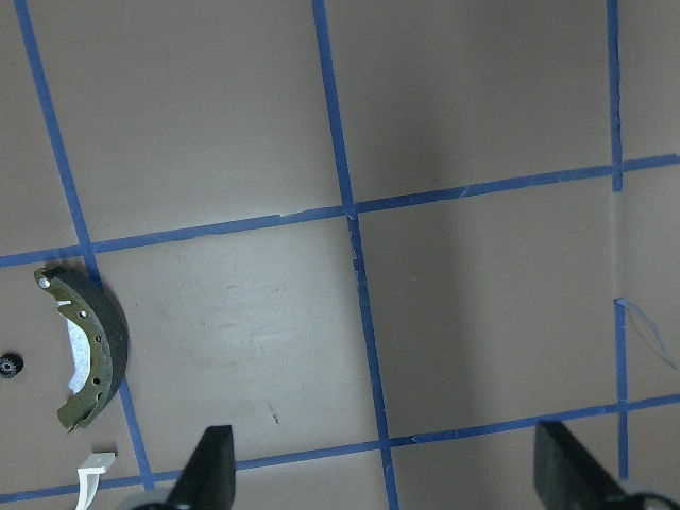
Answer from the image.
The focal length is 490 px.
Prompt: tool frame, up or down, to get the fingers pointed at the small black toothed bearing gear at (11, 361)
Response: Down

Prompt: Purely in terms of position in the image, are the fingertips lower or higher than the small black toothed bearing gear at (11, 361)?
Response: Lower

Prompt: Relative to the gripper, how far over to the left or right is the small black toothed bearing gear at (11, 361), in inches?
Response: Left 12.9 in

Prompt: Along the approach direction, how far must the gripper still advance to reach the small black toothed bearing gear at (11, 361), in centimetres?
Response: 29.3 cm

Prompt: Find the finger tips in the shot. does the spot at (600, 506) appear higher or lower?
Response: Lower

